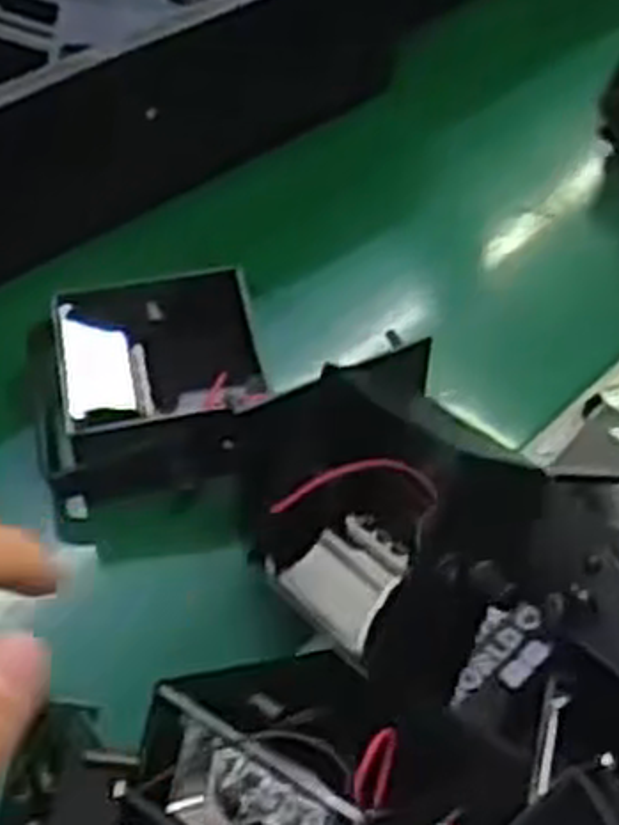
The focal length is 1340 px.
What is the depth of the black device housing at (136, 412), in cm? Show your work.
Edges: (152, 278), (152, 554)
Actual span ≈ 11.6 cm
Span in the image = 554 − 278 = 276 px
Depth = focal length × actual span / span in the image = 1340 × 11.6 / 276 = 56.3 cm
